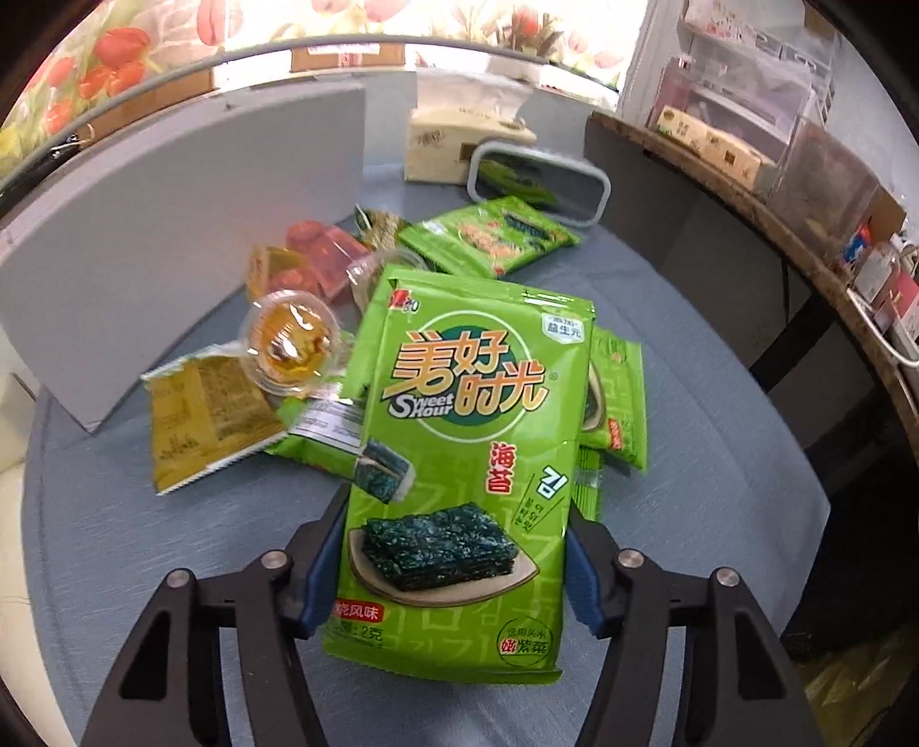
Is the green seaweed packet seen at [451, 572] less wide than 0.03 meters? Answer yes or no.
No.

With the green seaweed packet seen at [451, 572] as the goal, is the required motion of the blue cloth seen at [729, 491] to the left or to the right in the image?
Left.

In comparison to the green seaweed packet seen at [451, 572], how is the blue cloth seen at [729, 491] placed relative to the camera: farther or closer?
Farther.

